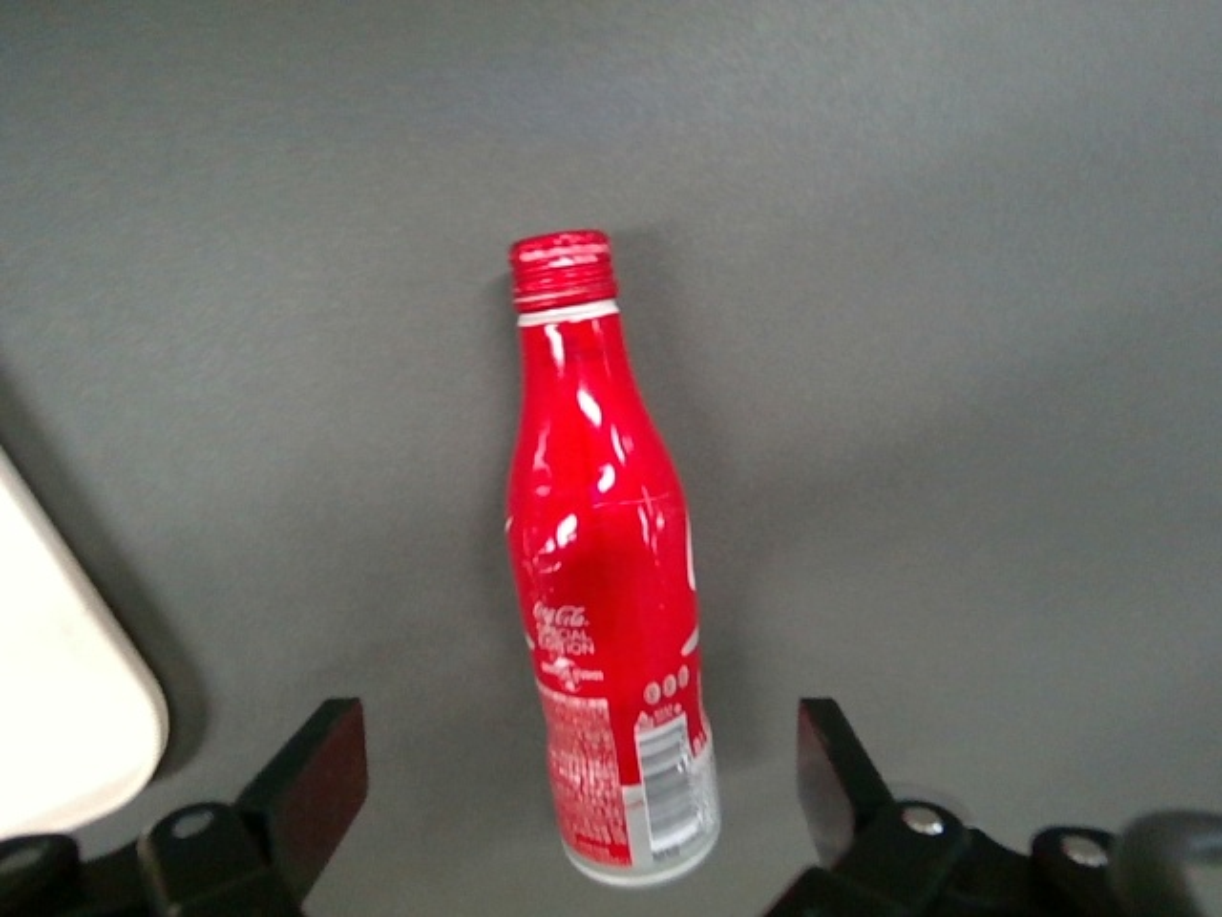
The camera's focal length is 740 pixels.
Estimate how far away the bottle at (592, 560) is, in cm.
20.5
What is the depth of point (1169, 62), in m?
0.216
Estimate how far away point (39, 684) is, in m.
0.236
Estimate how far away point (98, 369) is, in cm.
21.8
